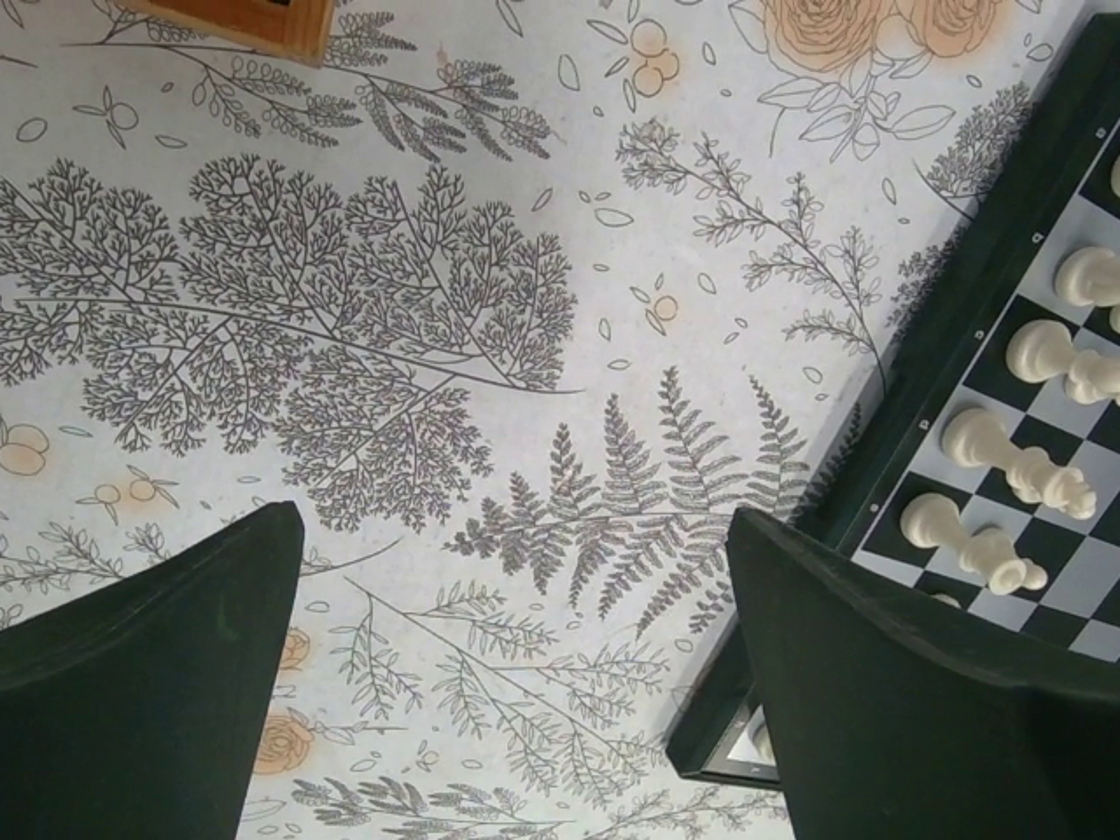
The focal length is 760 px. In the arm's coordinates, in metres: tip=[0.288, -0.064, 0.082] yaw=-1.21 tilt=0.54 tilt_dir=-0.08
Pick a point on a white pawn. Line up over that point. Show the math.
White pawn: at (1047, 485)
Going straight down, the gripper lands at: (455, 396)
Offset right in the picture: about 0.158 m
Offset up in the picture: about -0.020 m
Picture right, in the arm's axes = (cos(yaw), sin(yaw)) = (cos(-1.21), sin(-1.21)) = (0.353, -0.936)
Picture up, in the arm's axes = (-sin(yaw), cos(yaw)) = (0.936, 0.353)
Move = offset right * picture right + offset up * picture up = 0.158 * (0.353, -0.936) + (-0.020) * (0.936, 0.353) = (0.037, -0.155) m
New position = tip + move = (0.288, -0.064) + (0.037, -0.155) = (0.325, -0.219) m
Distance to move = sqrt(0.037^2 + (-0.155)^2) = 0.159 m
Lined up already (within 0.02 m)? 0.159 >= 0.02, so no
